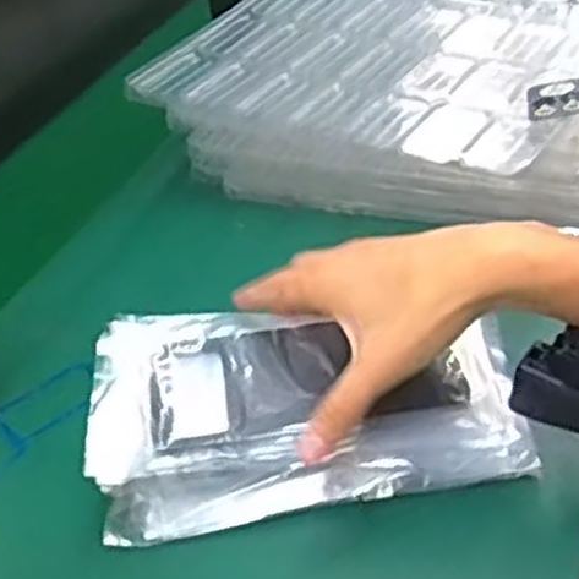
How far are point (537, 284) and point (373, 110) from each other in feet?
0.867

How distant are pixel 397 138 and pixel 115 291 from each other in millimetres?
219

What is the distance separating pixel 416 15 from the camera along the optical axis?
2.410ft

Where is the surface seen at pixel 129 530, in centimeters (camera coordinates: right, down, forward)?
(-7.7, 11.5, 45.9)

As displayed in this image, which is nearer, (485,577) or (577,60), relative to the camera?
(485,577)

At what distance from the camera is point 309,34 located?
731 millimetres

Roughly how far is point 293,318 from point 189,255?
6.44 inches

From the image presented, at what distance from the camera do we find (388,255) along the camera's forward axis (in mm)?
435

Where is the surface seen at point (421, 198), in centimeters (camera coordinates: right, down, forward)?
(9.0, -6.1, 62.4)

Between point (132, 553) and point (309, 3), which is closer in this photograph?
point (132, 553)

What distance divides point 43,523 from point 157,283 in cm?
21.7

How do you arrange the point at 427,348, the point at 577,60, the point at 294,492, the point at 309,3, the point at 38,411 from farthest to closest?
1. the point at 309,3
2. the point at 577,60
3. the point at 38,411
4. the point at 294,492
5. the point at 427,348

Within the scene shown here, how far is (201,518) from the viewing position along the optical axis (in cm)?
46.0

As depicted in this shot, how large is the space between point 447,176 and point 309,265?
0.177 metres

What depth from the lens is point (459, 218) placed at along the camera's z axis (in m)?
0.619

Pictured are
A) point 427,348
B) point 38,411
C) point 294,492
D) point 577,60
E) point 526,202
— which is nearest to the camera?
point 427,348

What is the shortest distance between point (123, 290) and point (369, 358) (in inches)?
10.88

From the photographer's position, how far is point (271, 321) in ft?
1.678

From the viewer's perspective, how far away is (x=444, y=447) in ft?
1.478

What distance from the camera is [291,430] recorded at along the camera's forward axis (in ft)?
1.462

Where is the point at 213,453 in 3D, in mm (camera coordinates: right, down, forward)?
(-36, 77, 448)

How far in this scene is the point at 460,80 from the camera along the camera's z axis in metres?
0.636
